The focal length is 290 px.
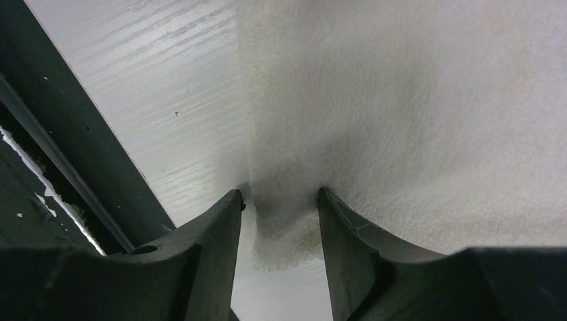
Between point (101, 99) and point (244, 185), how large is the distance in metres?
0.078

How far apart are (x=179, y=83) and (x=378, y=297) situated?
0.387 feet

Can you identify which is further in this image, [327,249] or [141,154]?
[141,154]

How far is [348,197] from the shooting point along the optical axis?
15.1 cm

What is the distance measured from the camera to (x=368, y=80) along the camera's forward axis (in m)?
0.132

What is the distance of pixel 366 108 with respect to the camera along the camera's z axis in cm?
13.5

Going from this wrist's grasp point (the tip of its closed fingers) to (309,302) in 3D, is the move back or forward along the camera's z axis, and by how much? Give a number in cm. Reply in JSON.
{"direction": "forward", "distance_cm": 3.0}

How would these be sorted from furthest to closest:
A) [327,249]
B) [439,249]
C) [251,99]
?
[439,249] > [251,99] > [327,249]

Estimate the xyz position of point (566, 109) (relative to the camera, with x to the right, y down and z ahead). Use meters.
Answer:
(0.137, -0.025, 0.138)

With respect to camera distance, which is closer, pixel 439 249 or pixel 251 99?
pixel 251 99

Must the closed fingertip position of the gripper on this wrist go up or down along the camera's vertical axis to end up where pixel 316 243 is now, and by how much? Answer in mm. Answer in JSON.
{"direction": "down", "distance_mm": 30}

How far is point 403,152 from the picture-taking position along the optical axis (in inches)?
5.53

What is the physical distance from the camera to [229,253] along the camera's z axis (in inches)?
4.28

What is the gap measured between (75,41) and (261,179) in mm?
104

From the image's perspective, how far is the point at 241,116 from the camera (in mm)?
138

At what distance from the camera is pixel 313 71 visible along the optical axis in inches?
5.18

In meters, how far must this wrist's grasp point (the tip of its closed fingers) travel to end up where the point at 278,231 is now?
0.024

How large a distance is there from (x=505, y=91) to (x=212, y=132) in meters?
0.141

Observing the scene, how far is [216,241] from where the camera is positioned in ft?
0.291

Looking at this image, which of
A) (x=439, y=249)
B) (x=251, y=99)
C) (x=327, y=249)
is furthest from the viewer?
(x=439, y=249)

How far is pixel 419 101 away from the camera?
0.443ft

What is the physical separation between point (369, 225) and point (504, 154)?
101 millimetres

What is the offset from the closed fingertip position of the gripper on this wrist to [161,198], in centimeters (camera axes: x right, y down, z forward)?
(-6.2, 0.3, 0.2)

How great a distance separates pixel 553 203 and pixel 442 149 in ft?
0.247

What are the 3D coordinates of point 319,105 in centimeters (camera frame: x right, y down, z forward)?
(1.7, -2.6, 13.6)

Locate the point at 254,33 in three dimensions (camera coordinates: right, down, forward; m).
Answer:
(-0.012, -0.056, 0.126)

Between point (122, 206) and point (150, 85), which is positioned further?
point (122, 206)
